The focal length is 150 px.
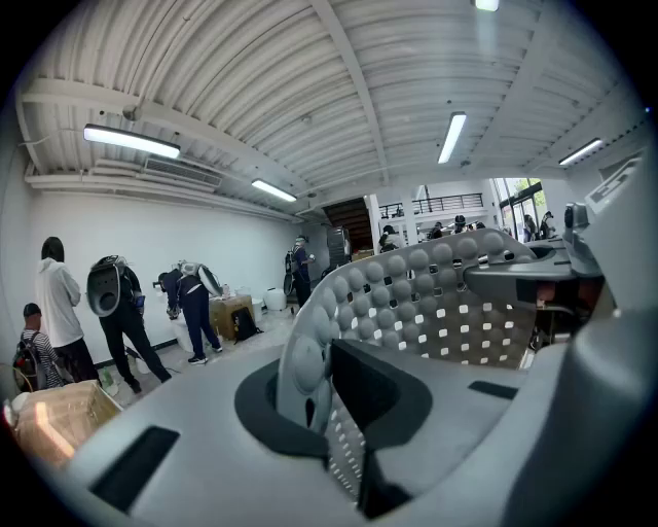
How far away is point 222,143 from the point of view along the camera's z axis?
1419 mm

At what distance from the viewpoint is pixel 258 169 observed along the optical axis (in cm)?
235.2

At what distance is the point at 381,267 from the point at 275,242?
4379mm

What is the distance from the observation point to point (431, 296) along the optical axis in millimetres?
152

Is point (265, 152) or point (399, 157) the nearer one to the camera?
point (265, 152)

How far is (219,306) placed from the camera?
215.0 cm

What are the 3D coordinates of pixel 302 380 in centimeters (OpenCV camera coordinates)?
(-1.5, 6.7, 7.6)

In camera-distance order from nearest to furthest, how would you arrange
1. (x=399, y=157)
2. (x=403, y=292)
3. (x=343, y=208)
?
(x=403, y=292) → (x=399, y=157) → (x=343, y=208)

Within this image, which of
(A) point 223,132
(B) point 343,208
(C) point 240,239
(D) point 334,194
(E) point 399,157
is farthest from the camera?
(B) point 343,208

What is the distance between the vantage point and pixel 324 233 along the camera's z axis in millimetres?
5263

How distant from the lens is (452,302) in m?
0.145

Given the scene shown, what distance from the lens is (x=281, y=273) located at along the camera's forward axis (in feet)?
14.208

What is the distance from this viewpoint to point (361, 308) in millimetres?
149

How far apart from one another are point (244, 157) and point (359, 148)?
1792 mm

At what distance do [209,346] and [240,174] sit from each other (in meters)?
2.916

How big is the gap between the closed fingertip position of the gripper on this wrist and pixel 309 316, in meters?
0.030

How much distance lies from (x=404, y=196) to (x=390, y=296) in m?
3.827

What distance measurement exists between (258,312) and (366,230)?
12.533 feet

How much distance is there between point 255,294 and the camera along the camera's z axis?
137.42 inches

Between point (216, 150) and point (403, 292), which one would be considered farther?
point (216, 150)

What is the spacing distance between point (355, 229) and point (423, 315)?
4943 millimetres

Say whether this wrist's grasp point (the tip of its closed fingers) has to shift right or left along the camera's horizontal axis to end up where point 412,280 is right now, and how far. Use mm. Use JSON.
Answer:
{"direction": "right", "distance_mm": 81}

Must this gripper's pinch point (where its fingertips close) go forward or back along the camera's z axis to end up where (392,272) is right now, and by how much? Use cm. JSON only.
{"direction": "forward", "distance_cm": 4.4}

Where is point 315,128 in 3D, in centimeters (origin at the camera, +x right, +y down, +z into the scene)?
(-18.0, -180.3, 168.9)

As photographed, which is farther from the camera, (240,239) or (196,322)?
(240,239)

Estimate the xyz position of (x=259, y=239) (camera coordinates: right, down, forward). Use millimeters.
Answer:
(-1749, -611, 3736)

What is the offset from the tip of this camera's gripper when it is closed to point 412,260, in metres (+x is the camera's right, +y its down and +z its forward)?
(0.079, -0.056, 0.041)
